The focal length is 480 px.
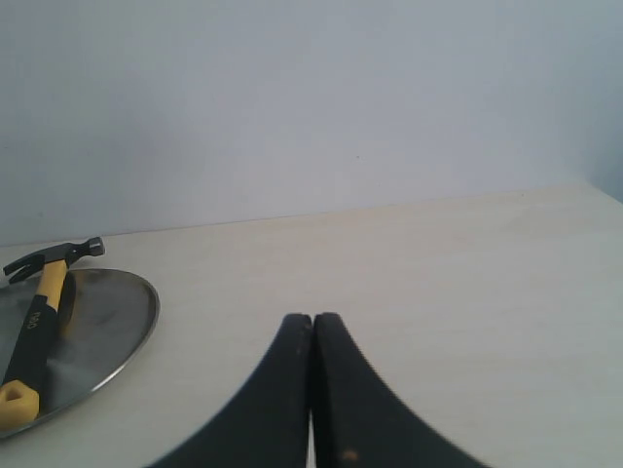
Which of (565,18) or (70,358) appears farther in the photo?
(565,18)

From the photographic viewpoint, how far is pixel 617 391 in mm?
370

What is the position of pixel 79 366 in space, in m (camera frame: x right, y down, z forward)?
(-0.212, 0.138, 0.445)

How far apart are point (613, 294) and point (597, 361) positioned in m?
0.11

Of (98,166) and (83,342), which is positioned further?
(98,166)

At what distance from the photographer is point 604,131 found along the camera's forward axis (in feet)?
2.23

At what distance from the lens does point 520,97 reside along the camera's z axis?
648 millimetres

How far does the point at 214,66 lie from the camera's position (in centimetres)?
60.3

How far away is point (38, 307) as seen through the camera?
48.1 cm

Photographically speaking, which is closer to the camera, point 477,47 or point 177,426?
point 177,426

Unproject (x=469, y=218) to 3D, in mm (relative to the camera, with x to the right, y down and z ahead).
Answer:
(215, 4, 649)

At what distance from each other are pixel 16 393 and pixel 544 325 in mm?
455

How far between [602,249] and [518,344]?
8.35 inches

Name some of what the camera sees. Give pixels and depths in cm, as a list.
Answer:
- plate (106, 322): 50.3 cm

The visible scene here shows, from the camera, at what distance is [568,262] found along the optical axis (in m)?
0.54

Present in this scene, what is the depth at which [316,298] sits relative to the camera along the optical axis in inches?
20.30

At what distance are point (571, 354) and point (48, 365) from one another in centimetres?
46.8

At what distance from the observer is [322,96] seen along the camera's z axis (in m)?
0.63
